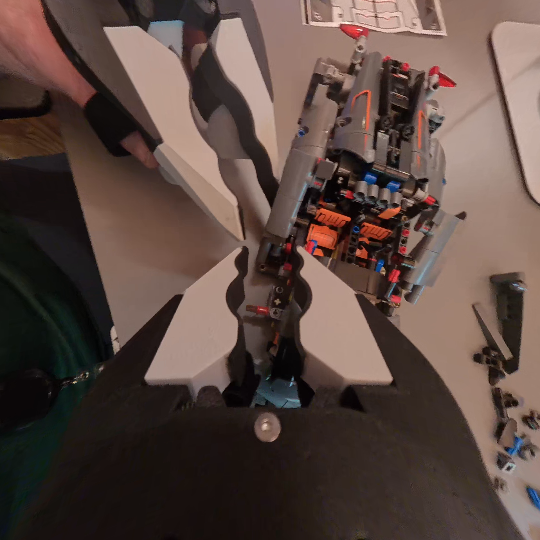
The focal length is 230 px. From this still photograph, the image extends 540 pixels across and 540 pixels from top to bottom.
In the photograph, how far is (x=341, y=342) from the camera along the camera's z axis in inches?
2.88

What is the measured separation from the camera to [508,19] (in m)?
0.27

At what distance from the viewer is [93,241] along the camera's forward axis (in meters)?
0.17

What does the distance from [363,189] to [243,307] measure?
0.12 meters

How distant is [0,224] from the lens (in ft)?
0.59

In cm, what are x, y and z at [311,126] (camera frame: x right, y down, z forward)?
(2.8, -9.8, 15.4)

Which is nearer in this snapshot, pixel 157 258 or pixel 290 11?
pixel 157 258

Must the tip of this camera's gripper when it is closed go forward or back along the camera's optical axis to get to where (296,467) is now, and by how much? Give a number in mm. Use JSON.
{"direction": "back", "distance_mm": 109}

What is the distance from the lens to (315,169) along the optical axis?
0.14 meters

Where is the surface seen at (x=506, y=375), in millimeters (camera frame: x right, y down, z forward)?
(208, 93, 200)

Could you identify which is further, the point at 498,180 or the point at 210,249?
the point at 498,180

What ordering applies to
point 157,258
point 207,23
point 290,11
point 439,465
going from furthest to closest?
point 290,11
point 157,258
point 207,23
point 439,465

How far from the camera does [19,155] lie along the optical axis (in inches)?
20.81

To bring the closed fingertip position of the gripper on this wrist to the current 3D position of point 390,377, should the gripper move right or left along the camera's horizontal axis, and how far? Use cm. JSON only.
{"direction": "right", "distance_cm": 3.3}

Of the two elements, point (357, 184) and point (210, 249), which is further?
point (210, 249)

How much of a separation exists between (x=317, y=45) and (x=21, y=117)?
344mm

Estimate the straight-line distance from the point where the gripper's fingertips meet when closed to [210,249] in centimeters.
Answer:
5.7

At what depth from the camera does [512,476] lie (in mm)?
186

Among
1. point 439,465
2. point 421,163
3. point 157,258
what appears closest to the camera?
point 439,465

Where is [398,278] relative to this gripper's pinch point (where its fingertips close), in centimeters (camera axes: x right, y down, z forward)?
(8.7, 2.1, 0.2)

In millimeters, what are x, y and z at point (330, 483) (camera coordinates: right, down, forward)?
(11, 39, 42)

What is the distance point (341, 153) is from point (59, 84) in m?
0.16

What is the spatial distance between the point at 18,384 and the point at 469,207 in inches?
14.69

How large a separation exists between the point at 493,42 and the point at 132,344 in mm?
438

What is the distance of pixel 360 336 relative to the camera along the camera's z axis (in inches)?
2.98

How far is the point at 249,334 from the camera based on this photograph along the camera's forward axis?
176mm

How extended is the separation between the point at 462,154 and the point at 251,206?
22.2 centimetres
